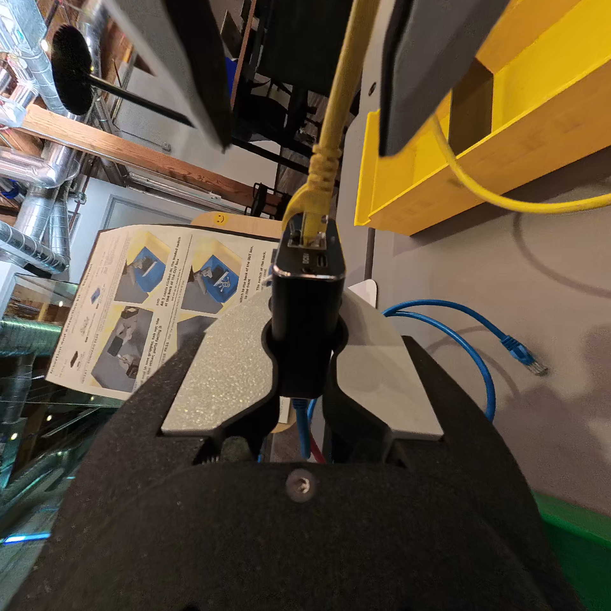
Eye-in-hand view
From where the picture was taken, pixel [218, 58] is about 61 millimetres away.
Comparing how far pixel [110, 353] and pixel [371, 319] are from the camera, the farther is pixel [110, 353].
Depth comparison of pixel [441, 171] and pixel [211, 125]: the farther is pixel [441, 171].
